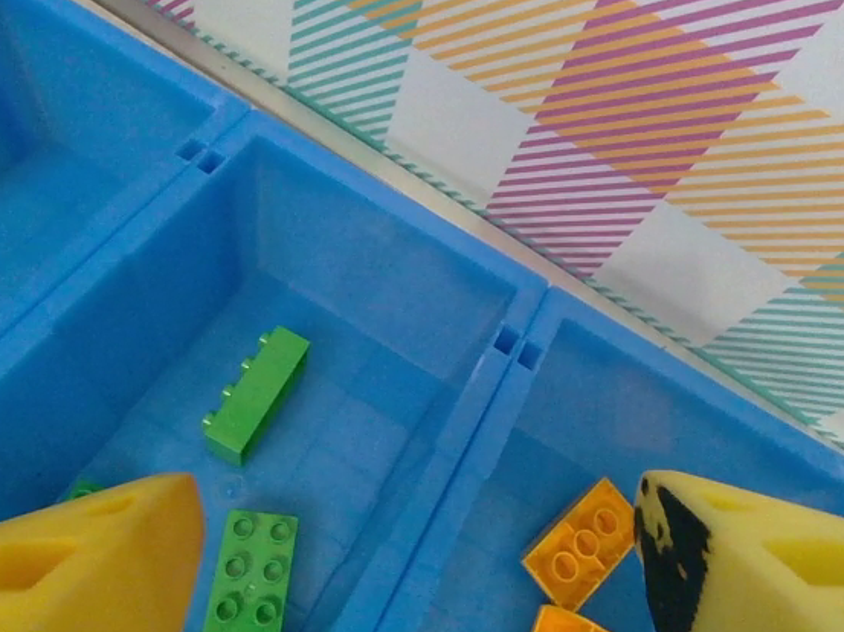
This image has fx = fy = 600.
If a pointer landed on the green lego near (244,611) when it was meant for the orange lego near (585,547), which direction would correct it, left or right?
Options: right | left
right
If the orange lego near (585,547) and the green lego near (244,611) were swept leftward together in the camera's view, which of the orange lego near (585,547) or the green lego near (244,611) would be at the back, liable to be bumped from behind?
Options: the green lego | the orange lego
the orange lego
